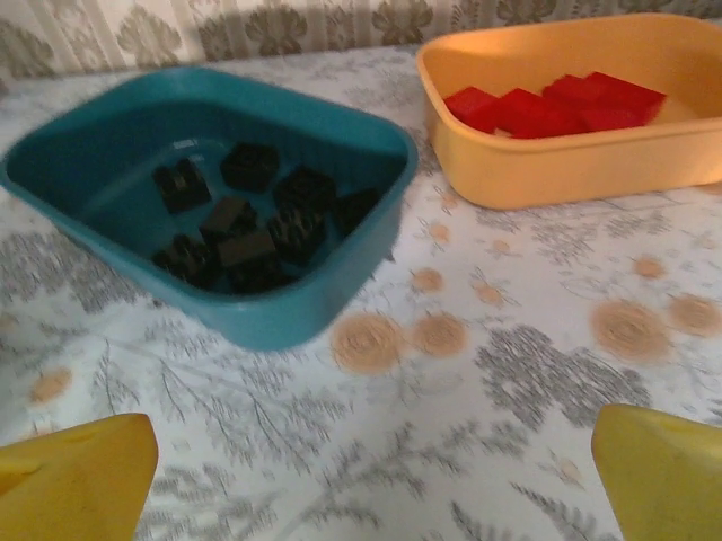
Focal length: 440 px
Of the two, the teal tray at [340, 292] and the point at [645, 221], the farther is the point at [645, 221].
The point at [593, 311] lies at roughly 25.4 cm from the camera.
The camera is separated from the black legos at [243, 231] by 27.2 cm.
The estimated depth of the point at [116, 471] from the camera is 8.2 cm.
